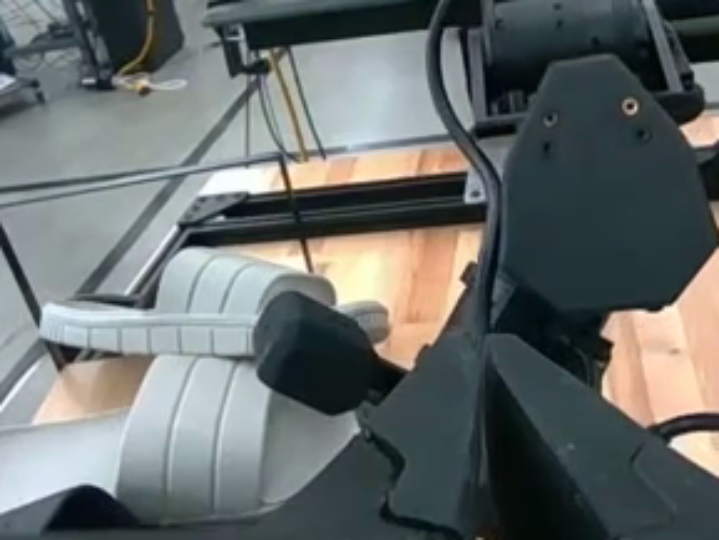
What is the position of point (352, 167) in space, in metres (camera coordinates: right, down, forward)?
(-0.007, -0.114, 0.895)

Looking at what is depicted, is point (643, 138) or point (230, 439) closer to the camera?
point (643, 138)

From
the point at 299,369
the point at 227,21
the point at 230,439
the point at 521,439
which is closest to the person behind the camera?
the point at 521,439

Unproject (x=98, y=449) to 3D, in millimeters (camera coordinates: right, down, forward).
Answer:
(-154, 106, 493)

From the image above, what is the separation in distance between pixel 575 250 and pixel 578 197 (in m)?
0.016

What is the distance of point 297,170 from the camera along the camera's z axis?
917mm

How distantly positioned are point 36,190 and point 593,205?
3465 mm

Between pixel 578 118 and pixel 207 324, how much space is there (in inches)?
11.08

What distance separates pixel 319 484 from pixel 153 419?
0.385m

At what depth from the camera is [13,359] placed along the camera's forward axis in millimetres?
2350

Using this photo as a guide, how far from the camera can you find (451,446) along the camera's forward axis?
7.3 centimetres

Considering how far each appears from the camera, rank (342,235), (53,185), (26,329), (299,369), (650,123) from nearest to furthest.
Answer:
1. (650,123)
2. (299,369)
3. (342,235)
4. (26,329)
5. (53,185)

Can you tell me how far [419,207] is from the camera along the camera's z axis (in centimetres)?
76.3

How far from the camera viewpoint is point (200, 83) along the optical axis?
4175 mm

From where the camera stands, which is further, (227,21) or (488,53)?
(227,21)

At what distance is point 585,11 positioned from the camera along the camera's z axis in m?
0.312

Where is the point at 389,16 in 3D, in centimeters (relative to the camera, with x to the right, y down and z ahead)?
(4.0, -32.9, 102.8)

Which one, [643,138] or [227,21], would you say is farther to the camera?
[227,21]

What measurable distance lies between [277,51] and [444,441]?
1141mm

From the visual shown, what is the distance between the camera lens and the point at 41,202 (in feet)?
10.796

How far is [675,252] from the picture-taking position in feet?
0.749

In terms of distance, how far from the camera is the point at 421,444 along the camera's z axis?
7.3cm

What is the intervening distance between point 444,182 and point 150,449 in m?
0.449
